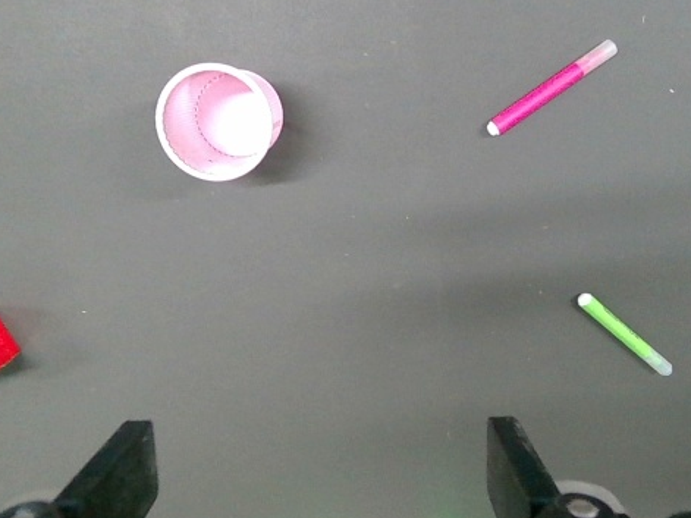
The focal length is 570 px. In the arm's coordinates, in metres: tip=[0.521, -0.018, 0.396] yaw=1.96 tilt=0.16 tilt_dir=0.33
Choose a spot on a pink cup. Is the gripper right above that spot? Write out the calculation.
Pink cup: at (219, 113)
Going straight down, the gripper lands at: (352, 203)
Gap right in the image ~ -0.120 m
Gap up in the image ~ 0.088 m
Image right, in the arm's axes = (cos(yaw), sin(yaw)) = (cos(1.96), sin(1.96)) = (-0.379, 0.925)
Image up, in the arm's axes = (-sin(yaw), cos(yaw)) = (-0.925, -0.379)
Move = gap right * image right + gap up * image up = -0.120 * (-0.379, 0.925) + 0.088 * (-0.925, -0.379) = (-0.036, -0.144) m
Target = tip + move = (0.521, -0.018) + (-0.036, -0.144) = (0.485, -0.162) m
Length of the move = sqrt((-0.036)**2 + (-0.144)**2) = 0.148 m
Lined up (within 0.02 m)? 0.148 >= 0.02, so no
